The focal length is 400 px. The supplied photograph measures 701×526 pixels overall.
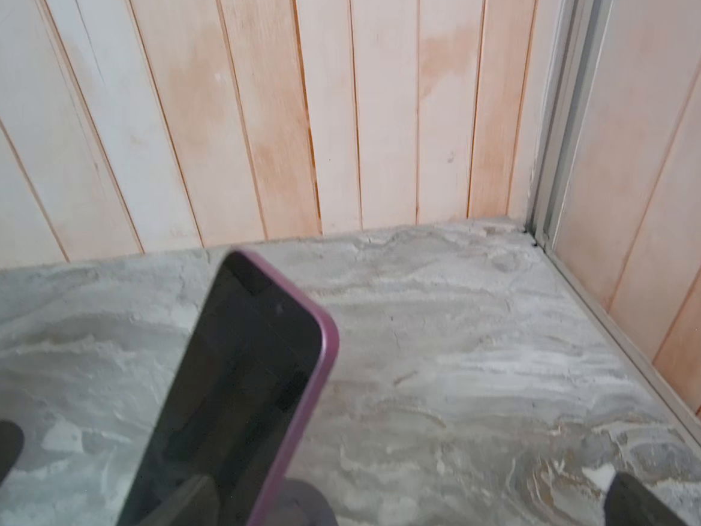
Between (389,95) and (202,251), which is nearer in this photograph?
(389,95)

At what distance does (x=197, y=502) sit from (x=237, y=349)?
0.244 feet

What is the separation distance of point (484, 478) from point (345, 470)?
0.088 meters

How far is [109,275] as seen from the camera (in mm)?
456

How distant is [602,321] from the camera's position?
0.399 m

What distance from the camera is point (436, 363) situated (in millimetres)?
318

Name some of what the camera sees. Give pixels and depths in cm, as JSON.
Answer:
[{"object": "purple-edged phone", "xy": [235, 388], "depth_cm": 16.0}]

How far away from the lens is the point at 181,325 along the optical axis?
15.19 inches

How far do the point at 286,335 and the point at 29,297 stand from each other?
1.336 ft

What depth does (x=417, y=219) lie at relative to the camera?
19.85 inches

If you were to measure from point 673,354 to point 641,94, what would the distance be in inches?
8.80

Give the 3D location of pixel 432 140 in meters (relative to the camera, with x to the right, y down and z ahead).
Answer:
(0.096, -0.133, 0.456)

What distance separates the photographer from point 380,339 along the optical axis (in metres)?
0.347

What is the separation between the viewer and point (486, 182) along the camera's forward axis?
485 millimetres

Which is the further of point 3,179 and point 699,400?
point 3,179

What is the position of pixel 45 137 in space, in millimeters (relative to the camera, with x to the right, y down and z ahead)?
(-287, -113, 436)

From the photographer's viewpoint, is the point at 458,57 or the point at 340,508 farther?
the point at 458,57

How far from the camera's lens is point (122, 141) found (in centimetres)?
44.1
